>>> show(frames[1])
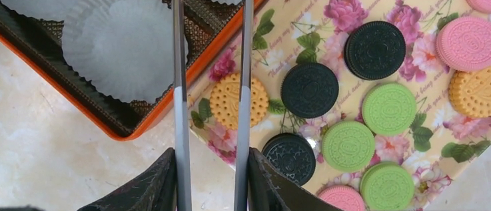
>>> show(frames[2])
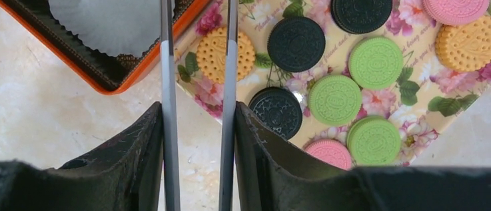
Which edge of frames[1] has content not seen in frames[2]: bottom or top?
top
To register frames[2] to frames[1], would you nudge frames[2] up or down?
down
